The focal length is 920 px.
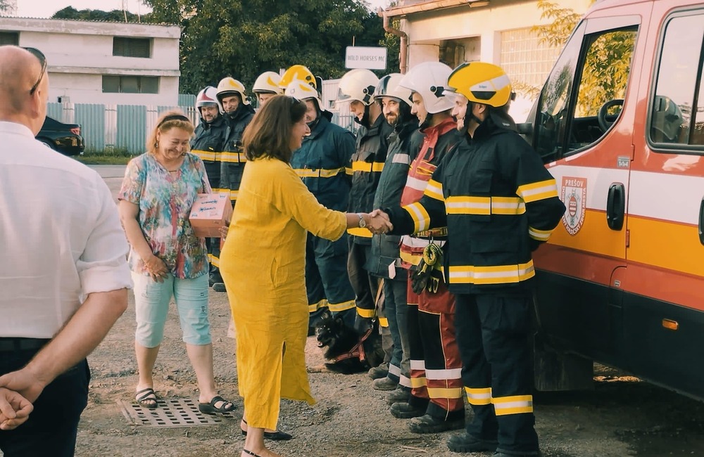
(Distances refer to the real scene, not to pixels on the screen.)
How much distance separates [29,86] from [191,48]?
4141 cm

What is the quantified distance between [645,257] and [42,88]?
295cm

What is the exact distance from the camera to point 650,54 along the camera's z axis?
455 centimetres

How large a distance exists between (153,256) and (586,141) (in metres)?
2.72

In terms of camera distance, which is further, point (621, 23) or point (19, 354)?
point (621, 23)

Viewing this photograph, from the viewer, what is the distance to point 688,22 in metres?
4.30

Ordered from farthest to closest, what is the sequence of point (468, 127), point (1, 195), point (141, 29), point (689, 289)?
1. point (141, 29)
2. point (468, 127)
3. point (689, 289)
4. point (1, 195)

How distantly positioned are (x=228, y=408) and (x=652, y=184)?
2882 millimetres

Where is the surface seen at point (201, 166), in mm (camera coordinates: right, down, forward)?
(-978, -401, 5977)

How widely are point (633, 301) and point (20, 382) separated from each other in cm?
305

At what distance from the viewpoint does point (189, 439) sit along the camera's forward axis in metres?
5.27

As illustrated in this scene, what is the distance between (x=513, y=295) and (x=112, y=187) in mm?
16739

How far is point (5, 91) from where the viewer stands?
8.64 ft

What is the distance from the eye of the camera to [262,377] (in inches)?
187

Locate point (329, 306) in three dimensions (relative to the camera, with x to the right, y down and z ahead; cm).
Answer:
(-18, 62, 729)

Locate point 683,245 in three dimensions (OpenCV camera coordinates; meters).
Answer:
(1.49, 0.08, 4.13)

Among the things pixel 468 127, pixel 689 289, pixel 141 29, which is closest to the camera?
pixel 689 289

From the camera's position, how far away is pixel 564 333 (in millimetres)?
5152

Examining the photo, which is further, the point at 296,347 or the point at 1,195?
the point at 296,347

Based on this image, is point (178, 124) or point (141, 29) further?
point (141, 29)

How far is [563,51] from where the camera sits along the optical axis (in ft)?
17.8

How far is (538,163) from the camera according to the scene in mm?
4695

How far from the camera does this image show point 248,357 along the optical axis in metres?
4.81
